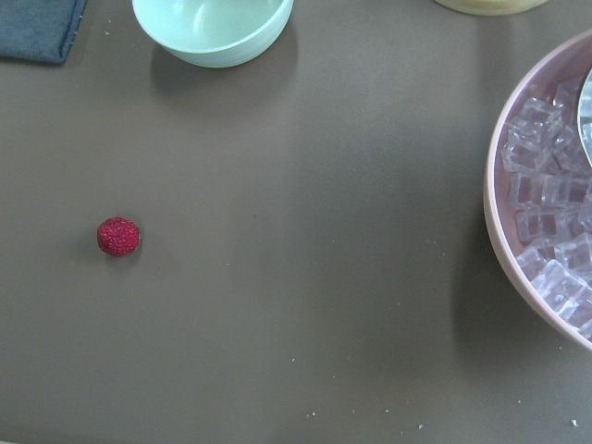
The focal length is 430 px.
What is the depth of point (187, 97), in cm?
38.0
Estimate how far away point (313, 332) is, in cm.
31.6
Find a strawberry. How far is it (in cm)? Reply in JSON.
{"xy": [118, 237], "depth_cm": 33.1}
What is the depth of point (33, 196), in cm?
38.1
